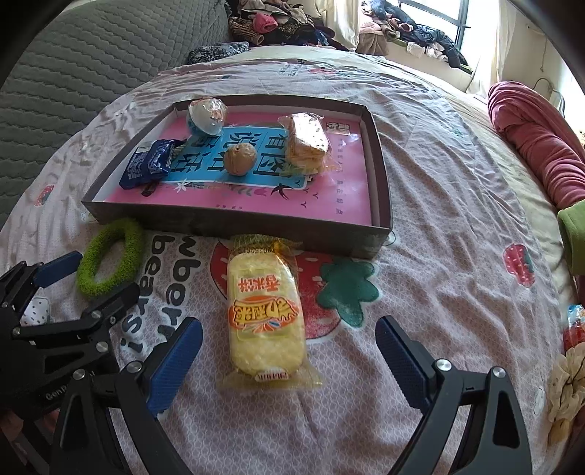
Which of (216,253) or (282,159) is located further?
(282,159)

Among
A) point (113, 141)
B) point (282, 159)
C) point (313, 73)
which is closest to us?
point (282, 159)

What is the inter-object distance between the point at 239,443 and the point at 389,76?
852 millimetres

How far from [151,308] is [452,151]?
1.369ft

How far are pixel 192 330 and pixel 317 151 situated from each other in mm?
179

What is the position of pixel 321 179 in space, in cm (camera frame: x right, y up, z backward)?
(2.9, 7.2, -20.4)

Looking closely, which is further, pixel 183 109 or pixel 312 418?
pixel 183 109

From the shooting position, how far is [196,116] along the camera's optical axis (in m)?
0.211

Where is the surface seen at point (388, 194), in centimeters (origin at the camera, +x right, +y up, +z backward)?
(7.5, 4.7, -15.6)

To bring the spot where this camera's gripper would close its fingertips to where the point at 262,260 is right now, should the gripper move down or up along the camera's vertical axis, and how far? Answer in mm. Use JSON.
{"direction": "up", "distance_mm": 34}

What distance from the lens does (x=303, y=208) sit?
184 mm

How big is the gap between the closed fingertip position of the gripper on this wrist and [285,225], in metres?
0.060

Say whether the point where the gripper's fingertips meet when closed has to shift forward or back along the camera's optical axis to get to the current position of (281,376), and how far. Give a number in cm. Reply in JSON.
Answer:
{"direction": "back", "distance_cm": 3.4}

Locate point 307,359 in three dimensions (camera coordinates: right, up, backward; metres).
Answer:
(0.010, -0.061, -0.121)

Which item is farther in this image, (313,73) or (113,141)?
(313,73)

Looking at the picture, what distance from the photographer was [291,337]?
4.16 inches

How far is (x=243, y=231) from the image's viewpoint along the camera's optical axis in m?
0.160

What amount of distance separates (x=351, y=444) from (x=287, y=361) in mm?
65

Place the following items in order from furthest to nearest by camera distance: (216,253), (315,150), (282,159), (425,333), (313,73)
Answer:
1. (313,73)
2. (282,159)
3. (315,150)
4. (216,253)
5. (425,333)

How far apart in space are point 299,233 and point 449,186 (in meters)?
0.207

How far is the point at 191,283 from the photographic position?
151 millimetres

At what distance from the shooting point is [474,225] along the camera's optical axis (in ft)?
0.594

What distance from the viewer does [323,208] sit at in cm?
18.4

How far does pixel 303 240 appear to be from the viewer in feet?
0.516

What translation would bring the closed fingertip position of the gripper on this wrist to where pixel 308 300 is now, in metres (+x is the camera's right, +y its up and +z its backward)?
(0.010, 0.007, -0.015)

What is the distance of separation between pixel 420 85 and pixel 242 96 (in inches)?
25.15

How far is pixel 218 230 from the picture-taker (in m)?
0.165
